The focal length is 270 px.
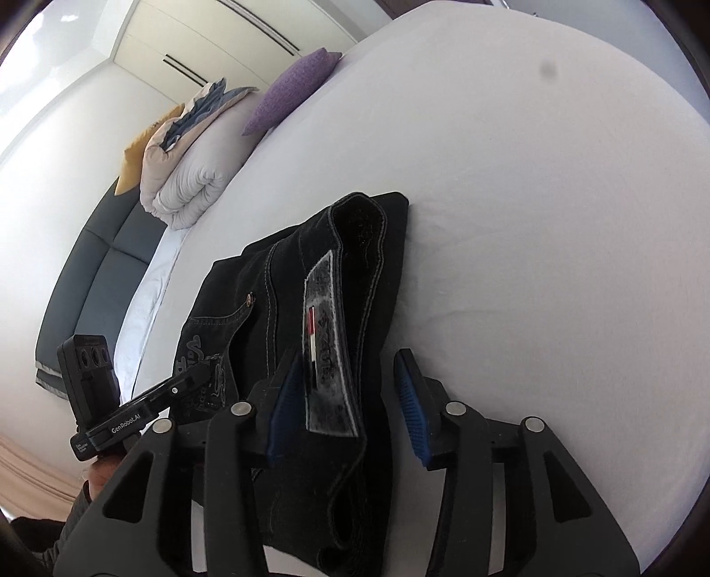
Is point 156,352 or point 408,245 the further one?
point 156,352

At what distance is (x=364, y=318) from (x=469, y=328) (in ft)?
0.160

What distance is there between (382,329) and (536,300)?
7.4cm

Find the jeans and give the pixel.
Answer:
(350, 285)

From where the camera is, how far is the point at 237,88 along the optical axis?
0.891 m

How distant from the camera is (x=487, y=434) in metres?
0.066

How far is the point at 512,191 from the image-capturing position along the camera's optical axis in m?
0.125

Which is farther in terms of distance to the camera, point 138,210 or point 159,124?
point 138,210

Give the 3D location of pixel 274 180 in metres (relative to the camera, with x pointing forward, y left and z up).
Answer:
(0.442, 0.135, 0.194)

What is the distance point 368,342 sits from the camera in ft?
0.414

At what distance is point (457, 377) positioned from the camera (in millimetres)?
110

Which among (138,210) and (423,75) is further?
(138,210)

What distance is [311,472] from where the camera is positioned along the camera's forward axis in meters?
0.102

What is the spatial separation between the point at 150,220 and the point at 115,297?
1.831ft

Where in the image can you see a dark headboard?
[88,285]

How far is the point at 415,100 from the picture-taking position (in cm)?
23.9

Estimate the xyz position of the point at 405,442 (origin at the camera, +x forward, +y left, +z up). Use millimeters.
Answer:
(111, -25, -68)

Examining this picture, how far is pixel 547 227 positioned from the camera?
0.104 meters

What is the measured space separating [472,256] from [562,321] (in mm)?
58
